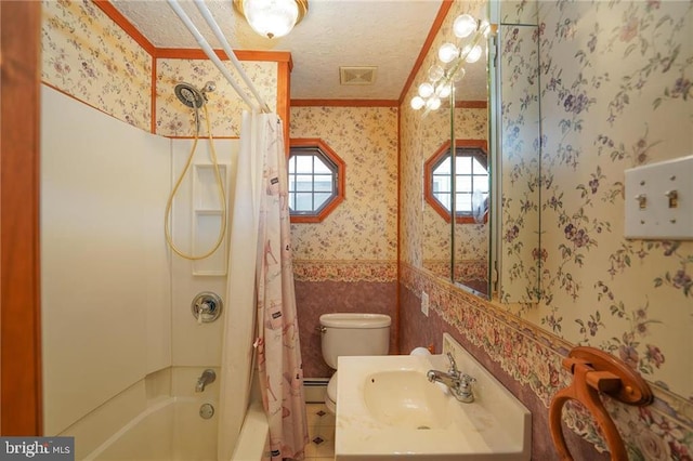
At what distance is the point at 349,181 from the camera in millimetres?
2180

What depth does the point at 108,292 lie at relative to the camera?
50.4 inches

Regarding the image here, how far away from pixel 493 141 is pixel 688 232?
0.43 meters

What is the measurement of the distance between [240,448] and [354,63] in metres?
2.08

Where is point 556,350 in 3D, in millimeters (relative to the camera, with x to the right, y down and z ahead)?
(446, 255, 590)

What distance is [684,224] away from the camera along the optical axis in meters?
0.36

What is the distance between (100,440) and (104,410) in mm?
119

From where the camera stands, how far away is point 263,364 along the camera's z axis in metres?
1.41

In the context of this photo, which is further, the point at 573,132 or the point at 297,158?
the point at 297,158

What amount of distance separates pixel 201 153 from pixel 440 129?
4.19 feet

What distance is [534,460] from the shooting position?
0.66 meters

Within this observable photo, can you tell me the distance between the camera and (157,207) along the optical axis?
1540 mm

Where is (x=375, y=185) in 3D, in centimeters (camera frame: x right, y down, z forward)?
(23, -35, 218)

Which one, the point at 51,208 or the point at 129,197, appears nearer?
the point at 51,208

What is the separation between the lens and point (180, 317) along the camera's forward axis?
5.16 ft

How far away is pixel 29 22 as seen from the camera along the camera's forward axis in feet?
1.12

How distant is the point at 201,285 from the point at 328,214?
1.01 meters

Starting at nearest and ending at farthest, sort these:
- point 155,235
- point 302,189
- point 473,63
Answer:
point 473,63, point 155,235, point 302,189

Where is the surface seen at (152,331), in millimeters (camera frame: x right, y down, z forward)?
(-1059, 551, 1510)

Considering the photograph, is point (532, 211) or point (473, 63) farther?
point (473, 63)

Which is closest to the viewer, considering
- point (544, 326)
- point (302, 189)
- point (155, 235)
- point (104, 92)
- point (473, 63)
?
point (544, 326)

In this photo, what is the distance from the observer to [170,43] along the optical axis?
1542mm

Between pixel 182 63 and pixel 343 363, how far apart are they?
71.7 inches
